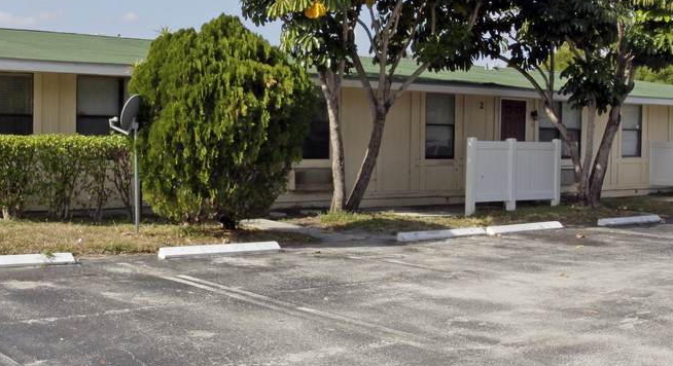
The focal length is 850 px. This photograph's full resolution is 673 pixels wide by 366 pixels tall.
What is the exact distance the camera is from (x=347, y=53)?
13857 mm

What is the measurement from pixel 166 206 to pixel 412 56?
5.61 meters

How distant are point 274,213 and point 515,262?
5407 millimetres

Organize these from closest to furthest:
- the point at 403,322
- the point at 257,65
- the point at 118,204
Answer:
the point at 403,322
the point at 257,65
the point at 118,204

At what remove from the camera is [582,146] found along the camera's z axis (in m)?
20.2

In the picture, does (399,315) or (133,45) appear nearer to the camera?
(399,315)

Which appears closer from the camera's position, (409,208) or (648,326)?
(648,326)

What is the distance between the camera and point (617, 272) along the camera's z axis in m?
10.4

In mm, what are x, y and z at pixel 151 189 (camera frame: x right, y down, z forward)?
(-2458, 85, 11296)

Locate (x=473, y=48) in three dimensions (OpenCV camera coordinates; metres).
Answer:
(2.57, -2.53, 16.05)

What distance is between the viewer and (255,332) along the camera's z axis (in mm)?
6845

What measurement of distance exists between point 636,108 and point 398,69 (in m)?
6.81

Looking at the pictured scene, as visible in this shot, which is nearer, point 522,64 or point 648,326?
point 648,326

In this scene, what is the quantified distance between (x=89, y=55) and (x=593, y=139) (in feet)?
37.2

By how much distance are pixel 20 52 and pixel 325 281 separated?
7.14 metres

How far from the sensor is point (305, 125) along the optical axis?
457 inches

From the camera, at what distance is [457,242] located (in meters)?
13.1

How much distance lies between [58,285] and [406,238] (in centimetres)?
592

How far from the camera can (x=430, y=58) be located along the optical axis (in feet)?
45.6

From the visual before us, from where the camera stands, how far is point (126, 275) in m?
9.07

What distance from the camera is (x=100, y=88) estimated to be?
1395 centimetres

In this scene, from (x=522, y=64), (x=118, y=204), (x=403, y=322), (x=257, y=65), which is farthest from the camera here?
(x=522, y=64)

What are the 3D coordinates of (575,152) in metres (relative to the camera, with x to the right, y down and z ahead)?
(4.91, -0.65, 17.90)
